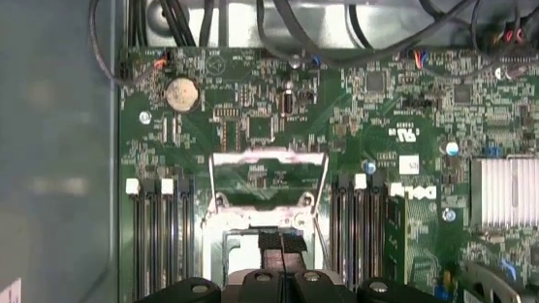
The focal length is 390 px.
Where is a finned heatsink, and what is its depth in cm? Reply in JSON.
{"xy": [510, 192], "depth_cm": 24.4}
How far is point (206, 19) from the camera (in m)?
0.26
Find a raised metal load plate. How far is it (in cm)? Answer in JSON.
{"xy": [268, 175], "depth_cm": 24.7}
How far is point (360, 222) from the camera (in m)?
0.25
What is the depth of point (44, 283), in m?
0.16
